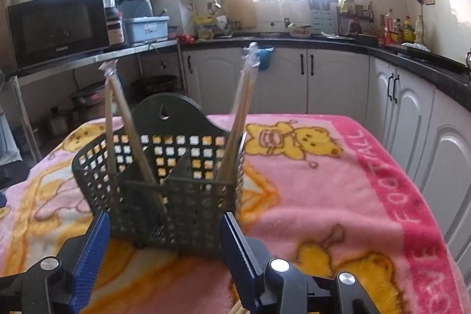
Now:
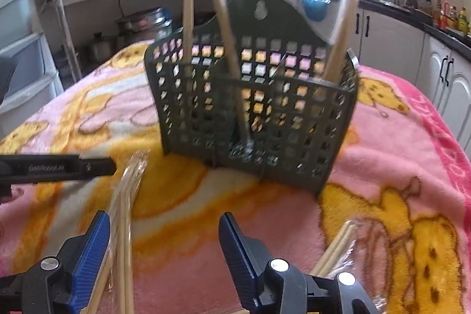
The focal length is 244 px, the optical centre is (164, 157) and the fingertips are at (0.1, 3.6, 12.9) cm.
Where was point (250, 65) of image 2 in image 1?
[162, 159]
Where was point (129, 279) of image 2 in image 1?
out of view
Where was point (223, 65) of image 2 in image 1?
[136, 167]
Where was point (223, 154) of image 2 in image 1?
[145, 237]
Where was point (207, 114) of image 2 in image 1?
[125, 208]
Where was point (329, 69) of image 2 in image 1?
[227, 155]
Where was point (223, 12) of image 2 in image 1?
[129, 123]
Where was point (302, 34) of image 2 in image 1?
[202, 128]
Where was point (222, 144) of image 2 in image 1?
[143, 230]
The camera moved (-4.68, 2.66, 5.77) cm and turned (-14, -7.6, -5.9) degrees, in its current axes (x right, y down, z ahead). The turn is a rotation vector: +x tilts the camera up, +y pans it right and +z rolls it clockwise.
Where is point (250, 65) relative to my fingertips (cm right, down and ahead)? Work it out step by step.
Match in image 1: (162, 159)
Lens distortion: too large to triangulate
Depth by eye ≈ 22.1 cm
Right of the camera ≈ 8.7 cm
Down from the camera ≈ -9.2 cm
Offset = (right, down, depth) − fingertips = (8.7, -9.2, 22.1) − (0.1, 3.6, 12.9) = (8.6, -12.8, 9.2) cm
Is that point where the fingertips would close? no
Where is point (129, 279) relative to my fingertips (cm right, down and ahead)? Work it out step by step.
Match in image 1: out of view, so can't triangulate
Depth by eye ≈ 15.9 cm
Right of the camera ≈ -2.5 cm
Down from the camera ≈ 8.8 cm
Offset = (right, down, depth) − fingertips = (-2.5, 8.8, 15.9) − (0.1, 3.6, 12.9) = (-2.6, 5.2, 3.0) cm
Is that point where the fingertips would close? no
